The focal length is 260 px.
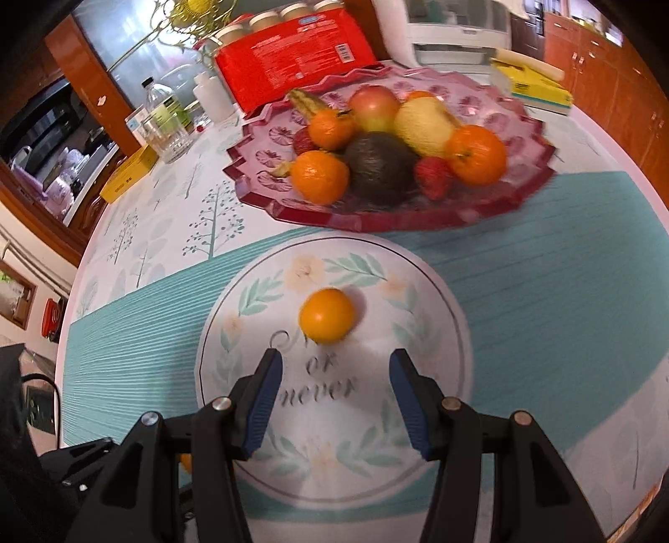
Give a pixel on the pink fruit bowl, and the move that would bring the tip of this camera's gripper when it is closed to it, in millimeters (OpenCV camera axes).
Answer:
(418, 213), offset (38, -71, -18)

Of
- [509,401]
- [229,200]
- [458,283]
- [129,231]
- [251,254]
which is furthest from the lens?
[129,231]

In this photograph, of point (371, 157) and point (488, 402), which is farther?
point (371, 157)

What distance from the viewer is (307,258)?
0.201 meters

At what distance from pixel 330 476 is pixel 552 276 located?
0.691 feet

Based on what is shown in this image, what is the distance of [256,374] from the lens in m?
0.096

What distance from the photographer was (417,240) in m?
0.185

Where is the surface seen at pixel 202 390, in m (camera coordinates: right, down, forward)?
(-0.105, 0.081, 0.171)

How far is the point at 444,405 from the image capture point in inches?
2.91

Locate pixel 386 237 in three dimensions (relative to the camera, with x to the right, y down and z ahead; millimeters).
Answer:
(40, -39, 192)

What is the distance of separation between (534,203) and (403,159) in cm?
13.6

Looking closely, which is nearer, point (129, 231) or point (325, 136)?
point (325, 136)

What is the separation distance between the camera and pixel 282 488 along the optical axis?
0.127m

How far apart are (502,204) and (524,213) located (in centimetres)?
11.0

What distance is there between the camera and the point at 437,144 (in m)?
0.158

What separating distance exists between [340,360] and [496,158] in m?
0.168

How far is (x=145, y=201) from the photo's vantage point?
353 mm

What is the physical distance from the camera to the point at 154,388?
7.15 inches
